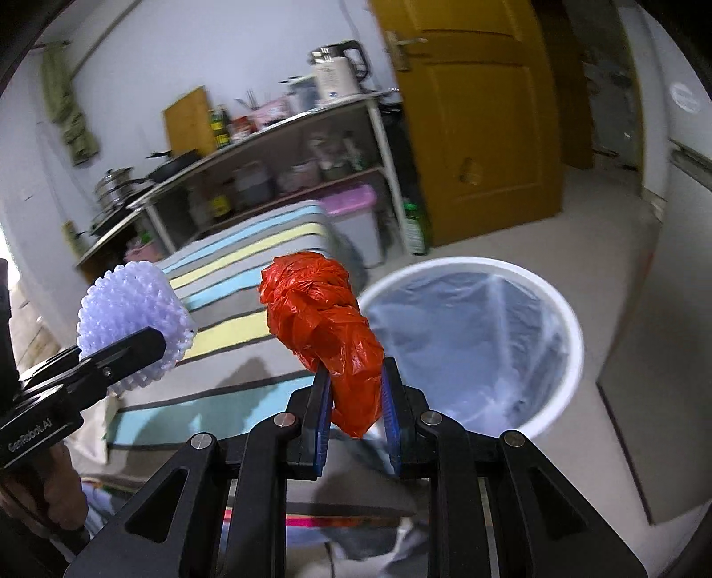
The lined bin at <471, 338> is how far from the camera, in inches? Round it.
14 inches.
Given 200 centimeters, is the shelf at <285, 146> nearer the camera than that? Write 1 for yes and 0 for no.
1
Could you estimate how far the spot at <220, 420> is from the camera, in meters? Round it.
0.18 meters.
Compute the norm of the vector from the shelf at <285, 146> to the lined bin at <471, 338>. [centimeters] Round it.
132 centimeters.
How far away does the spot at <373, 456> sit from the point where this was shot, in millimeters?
156 millimeters.
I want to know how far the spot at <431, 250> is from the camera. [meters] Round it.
1.24 meters.
